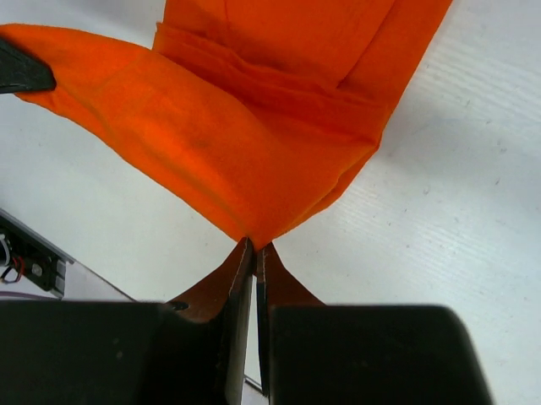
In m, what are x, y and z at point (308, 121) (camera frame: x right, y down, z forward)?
(0.030, -0.069, 0.262)

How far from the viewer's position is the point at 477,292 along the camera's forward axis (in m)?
0.26

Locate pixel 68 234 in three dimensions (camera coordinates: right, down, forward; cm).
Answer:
(-27.1, 3.7, 43.9)

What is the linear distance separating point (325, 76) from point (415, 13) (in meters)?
0.07

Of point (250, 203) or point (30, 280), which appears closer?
point (250, 203)

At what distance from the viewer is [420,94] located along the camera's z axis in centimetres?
23.9

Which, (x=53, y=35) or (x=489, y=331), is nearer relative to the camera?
(x=53, y=35)

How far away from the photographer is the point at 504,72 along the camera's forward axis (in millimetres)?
217

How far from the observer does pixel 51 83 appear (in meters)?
0.20

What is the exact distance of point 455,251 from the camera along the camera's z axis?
10.31 inches

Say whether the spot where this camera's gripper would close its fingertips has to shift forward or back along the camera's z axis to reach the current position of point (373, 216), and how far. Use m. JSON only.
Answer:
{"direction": "forward", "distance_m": 0.129}

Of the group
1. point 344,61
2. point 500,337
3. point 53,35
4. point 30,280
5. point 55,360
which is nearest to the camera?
point 55,360

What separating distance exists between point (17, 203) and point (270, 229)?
0.48 meters

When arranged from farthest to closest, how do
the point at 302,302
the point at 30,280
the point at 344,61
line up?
the point at 30,280, the point at 344,61, the point at 302,302

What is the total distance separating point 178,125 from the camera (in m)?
0.17

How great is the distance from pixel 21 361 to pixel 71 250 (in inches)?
19.09

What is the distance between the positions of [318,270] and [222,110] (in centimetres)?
18.8

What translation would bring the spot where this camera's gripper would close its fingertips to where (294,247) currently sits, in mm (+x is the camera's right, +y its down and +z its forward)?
(29, 22, 166)

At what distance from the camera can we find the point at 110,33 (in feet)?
1.06

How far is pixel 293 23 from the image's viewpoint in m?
0.25

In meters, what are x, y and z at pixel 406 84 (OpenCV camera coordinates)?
(0.097, -0.088, 0.235)

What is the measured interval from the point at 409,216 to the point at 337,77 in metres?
0.12

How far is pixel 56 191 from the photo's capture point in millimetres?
421

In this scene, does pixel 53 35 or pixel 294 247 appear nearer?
pixel 53 35

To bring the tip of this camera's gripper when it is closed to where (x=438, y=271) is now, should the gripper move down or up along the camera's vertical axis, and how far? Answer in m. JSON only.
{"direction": "down", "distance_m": 0.036}

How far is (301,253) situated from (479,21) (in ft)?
0.73

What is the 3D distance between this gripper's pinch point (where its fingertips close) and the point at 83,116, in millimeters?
135
